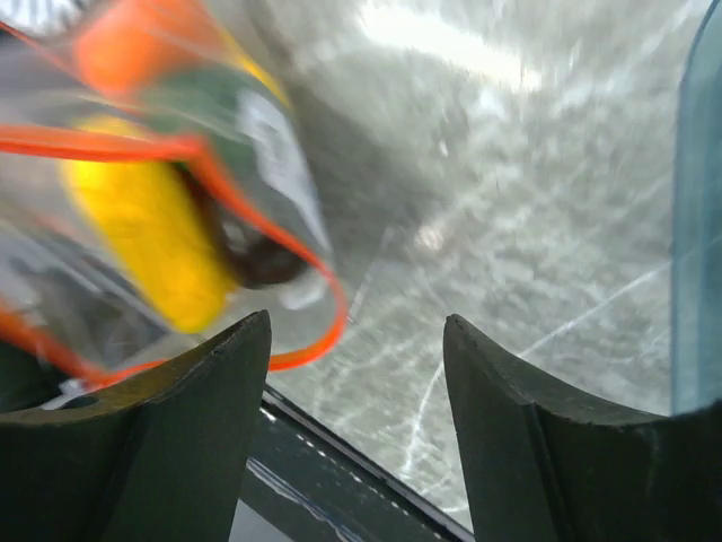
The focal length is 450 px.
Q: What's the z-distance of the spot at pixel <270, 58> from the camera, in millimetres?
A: 325 mm
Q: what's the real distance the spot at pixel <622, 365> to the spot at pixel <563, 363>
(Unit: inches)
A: 1.4 in
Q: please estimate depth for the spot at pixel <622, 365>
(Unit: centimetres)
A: 27.8 cm
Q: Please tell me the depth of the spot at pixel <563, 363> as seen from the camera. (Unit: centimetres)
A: 29.3 cm
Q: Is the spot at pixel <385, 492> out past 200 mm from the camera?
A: Yes
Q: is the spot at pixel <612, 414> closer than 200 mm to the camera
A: Yes
